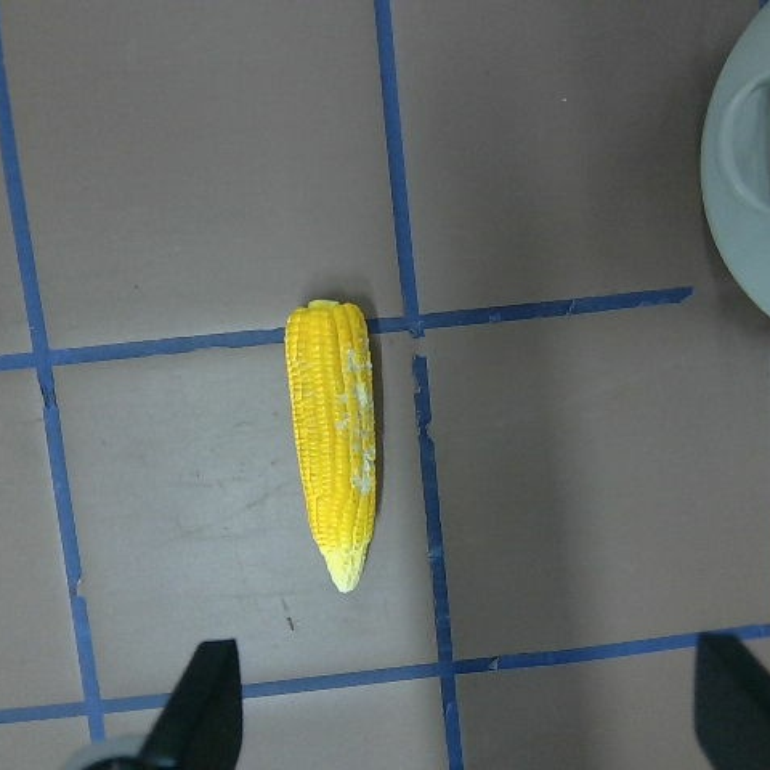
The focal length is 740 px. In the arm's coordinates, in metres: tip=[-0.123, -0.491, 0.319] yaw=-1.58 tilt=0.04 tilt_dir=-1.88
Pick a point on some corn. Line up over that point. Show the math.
Corn: pixel (326, 332)
Spot straight below the gripper: (401, 413)
Offset right in the picture ≈ -0.047 m
Offset up in the picture ≈ 0.057 m
Picture right, in the arm's axes = (cos(yaw), sin(yaw)) = (cos(-1.58), sin(-1.58)) = (-0.009, -1.000)
Picture up, in the arm's axes = (-sin(yaw), cos(yaw)) = (1.000, -0.009)
Move = offset right × picture right + offset up × picture up = -0.047 × (-0.009, -1.000) + 0.057 × (1.000, -0.009) = (0.057, 0.046) m
Target = tip + move = (-0.123, -0.491) + (0.057, 0.046) = (-0.066, -0.445) m
Length of the move = √(0.057² + 0.046²) = 0.073 m
Lined up already (within 0.02 m)? 0.073 ≥ 0.02, so no
